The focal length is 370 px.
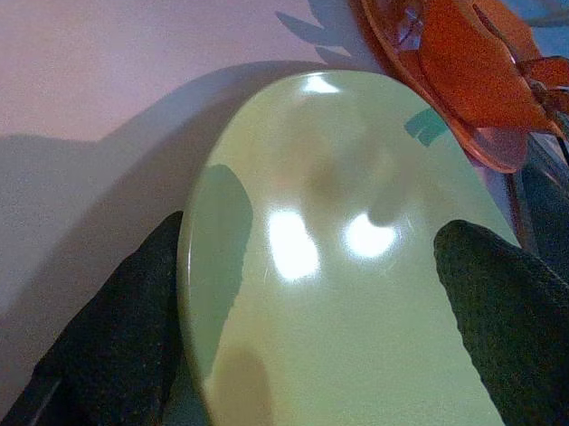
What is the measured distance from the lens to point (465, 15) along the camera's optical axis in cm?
22.3

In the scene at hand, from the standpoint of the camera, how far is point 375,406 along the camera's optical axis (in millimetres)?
128

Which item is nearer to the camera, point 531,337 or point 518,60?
point 531,337

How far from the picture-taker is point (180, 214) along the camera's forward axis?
3.72 inches

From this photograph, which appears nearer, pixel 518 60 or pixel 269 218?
pixel 269 218

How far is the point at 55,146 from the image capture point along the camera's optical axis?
0.10 m

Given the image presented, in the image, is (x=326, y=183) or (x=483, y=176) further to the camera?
(x=483, y=176)

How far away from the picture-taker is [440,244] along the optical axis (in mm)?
97

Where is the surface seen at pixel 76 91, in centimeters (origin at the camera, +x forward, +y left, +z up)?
(11.0, 6.3, 3.7)

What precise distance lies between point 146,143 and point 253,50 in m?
0.08

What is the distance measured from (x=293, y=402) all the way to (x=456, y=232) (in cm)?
6.6

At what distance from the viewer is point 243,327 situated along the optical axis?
0.326 ft

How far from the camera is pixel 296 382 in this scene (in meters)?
0.11

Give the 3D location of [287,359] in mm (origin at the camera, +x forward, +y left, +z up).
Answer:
(112, -1, -45)

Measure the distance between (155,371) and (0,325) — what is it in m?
0.04

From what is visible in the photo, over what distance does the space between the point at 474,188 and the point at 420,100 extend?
6.5 centimetres

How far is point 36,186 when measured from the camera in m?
0.09

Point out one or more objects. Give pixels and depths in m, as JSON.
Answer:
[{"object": "plate", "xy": [338, 267], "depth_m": 0.145}]
